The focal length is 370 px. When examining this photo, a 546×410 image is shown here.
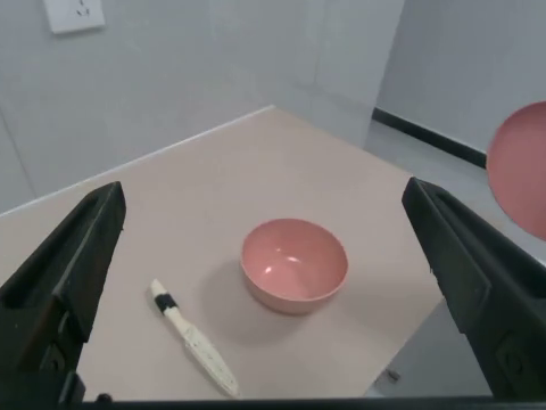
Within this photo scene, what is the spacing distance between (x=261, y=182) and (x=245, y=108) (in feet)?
0.872

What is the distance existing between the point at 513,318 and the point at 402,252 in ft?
1.955

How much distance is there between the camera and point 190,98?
0.801 m

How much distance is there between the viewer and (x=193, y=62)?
762 mm

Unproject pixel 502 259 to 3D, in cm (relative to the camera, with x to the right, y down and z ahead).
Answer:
(5.5, 1.3, 9.4)

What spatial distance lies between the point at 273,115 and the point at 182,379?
704 millimetres

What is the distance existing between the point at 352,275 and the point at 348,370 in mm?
162

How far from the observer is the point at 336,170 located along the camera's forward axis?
841mm

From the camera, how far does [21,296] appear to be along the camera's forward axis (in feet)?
0.251

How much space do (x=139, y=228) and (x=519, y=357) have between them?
0.624 metres

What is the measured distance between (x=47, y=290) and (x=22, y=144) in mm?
640

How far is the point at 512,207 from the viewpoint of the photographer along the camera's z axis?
1.533ft

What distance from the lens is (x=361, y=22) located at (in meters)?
1.127

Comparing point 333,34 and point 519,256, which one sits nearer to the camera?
point 519,256

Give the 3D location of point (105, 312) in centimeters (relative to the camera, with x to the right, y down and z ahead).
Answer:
(-23.4, 15.0, 49.8)

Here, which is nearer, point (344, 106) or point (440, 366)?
point (440, 366)

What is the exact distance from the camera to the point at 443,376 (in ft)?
3.106

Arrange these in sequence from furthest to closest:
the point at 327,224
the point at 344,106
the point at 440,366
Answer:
the point at 344,106 > the point at 440,366 > the point at 327,224

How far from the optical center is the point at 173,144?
2.737ft

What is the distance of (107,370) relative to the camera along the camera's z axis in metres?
0.436

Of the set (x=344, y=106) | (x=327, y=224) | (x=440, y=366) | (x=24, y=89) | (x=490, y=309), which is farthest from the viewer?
(x=344, y=106)

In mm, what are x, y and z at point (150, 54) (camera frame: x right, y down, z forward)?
(-229, -282, 681)

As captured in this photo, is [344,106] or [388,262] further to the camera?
[344,106]
